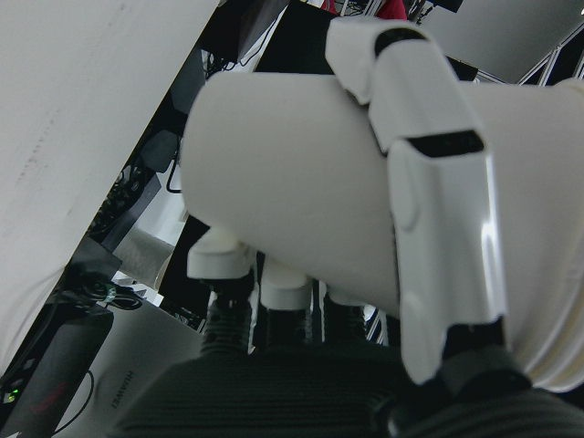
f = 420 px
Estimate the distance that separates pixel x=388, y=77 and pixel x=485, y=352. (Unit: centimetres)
Roughly 5.5 centimetres.
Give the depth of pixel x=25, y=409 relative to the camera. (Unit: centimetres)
Roughly 58.9 centimetres.
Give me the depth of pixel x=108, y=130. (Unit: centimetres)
Roughly 42.7 centimetres.
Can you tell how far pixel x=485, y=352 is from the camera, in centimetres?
Roughly 7.1 centimetres.
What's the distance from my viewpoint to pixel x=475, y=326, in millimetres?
Roughly 73 millimetres.
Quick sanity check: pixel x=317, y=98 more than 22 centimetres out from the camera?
Nope.
